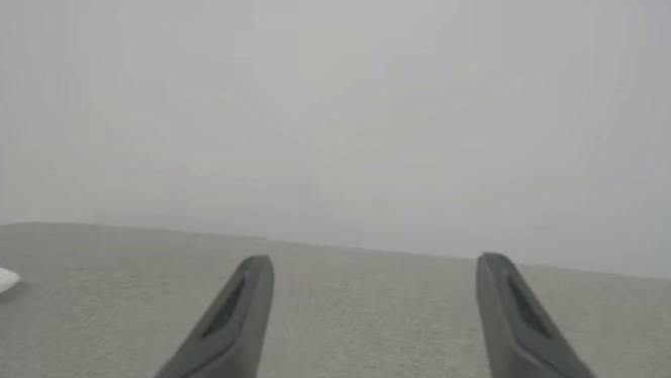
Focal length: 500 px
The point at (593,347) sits 30.9 cm from the camera.
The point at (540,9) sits 46.2 cm from the camera.
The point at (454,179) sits 55.8 cm from the camera.
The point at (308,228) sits 64.5 cm from the camera.
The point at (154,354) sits 34.1 cm from the camera.
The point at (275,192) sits 63.9 cm from the camera.
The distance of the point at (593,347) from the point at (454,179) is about 27.5 cm.
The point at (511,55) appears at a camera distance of 48.7 cm.
